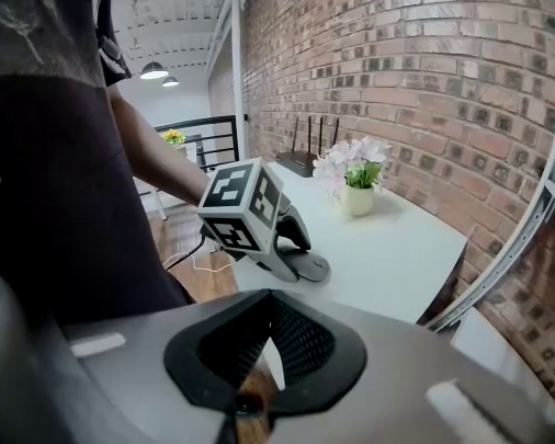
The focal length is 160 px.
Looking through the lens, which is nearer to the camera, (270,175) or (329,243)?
(270,175)

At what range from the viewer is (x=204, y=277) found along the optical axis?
3.664 ft

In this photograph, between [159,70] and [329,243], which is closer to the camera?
[329,243]

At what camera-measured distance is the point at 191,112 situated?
3835 millimetres

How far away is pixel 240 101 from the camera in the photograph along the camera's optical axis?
1.484m

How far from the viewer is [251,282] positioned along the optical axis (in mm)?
275

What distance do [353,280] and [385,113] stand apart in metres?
0.579

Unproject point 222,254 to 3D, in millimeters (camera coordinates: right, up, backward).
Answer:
(-449, -272, -1303)

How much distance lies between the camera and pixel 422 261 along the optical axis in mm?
289

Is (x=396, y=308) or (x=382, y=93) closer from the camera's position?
(x=396, y=308)

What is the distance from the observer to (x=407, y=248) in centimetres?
32.2

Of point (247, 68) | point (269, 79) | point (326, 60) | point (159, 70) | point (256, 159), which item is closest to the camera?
point (256, 159)

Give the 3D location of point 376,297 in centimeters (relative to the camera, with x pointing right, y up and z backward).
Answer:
(16.4, -12.7, -24.2)

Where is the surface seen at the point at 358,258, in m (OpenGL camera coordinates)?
(0.161, -0.074, -0.313)

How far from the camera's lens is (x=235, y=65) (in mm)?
1224

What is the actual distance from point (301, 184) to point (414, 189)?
1.307 feet

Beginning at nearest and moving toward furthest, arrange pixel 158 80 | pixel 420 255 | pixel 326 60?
pixel 420 255, pixel 326 60, pixel 158 80

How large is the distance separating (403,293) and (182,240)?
1.619 meters

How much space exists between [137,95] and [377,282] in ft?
19.133

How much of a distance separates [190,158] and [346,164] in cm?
96.3

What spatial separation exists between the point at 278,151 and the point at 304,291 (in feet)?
4.141

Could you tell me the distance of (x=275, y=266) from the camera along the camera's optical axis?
228 millimetres

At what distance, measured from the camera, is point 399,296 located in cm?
23.7
